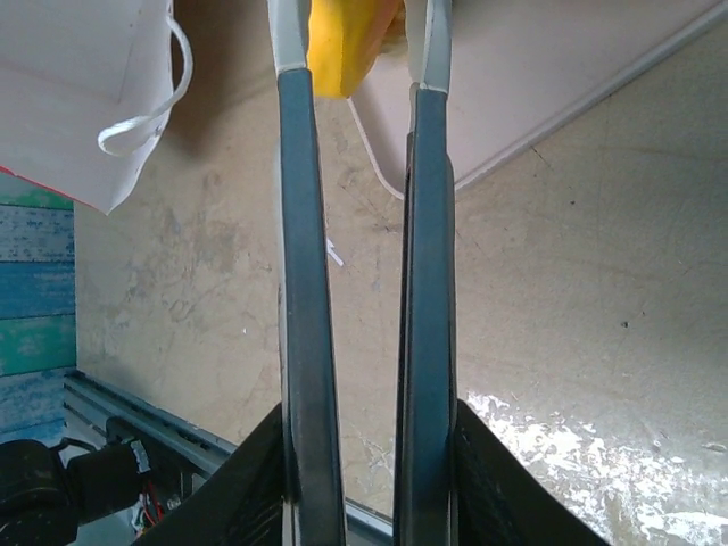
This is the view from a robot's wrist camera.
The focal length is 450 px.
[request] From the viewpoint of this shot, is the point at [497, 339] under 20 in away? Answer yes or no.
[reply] yes
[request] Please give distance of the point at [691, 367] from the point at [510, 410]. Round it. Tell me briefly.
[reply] Looks like 3 in.
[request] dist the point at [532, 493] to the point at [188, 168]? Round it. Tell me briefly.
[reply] About 16 in, straight-line.
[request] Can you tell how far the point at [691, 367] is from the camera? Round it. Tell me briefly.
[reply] 6 in or so.
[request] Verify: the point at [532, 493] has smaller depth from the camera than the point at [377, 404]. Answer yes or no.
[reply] yes
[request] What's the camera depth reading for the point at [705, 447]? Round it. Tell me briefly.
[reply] Roughly 6 in.
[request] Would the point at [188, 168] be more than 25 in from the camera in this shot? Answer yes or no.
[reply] no
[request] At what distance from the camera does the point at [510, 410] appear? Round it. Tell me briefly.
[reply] 8 in, roughly.
